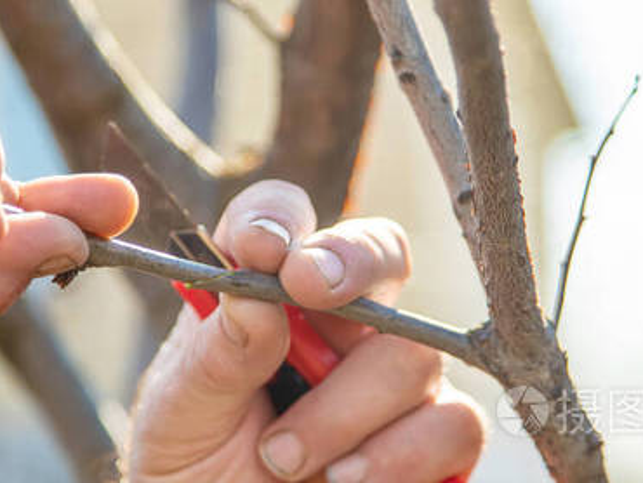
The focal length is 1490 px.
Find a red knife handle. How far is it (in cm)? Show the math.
Pixel: (301, 336)
Edges: (172, 282), (336, 363)
Apparent size = sqrt((336 - 172)**2 + (363 - 282)**2) = 183 px
True size ~ 5.2 cm
Depth = focal length * true size / apparent size = 1490 * 5.2 / 183 = 42.3 cm
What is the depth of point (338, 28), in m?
0.582
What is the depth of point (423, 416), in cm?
42.4
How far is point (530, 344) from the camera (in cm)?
35.2
